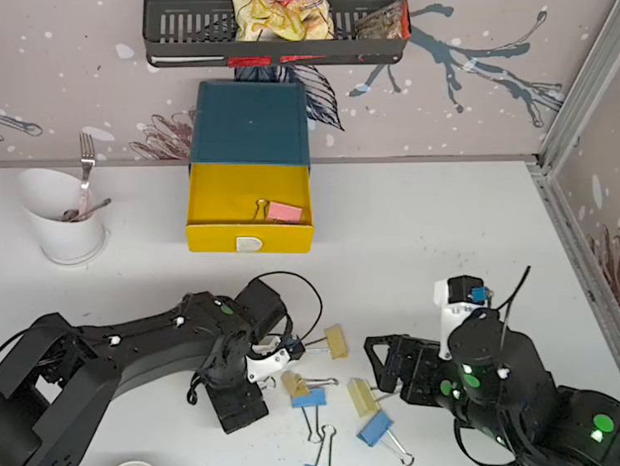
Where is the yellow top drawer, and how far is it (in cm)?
(228, 204), 94.9 cm
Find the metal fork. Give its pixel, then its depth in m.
(87, 145), 1.043 m
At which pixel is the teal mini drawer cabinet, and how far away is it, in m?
(235, 121), 0.987 m
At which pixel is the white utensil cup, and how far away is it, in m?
(45, 194), 1.033 m
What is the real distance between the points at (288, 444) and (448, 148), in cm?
71.2
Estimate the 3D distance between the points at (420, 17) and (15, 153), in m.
0.839
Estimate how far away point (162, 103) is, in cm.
118.3
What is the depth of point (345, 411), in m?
0.901
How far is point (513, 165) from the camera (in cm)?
123.0
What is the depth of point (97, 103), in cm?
117.8
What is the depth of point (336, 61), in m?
0.927
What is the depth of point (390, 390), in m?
0.664
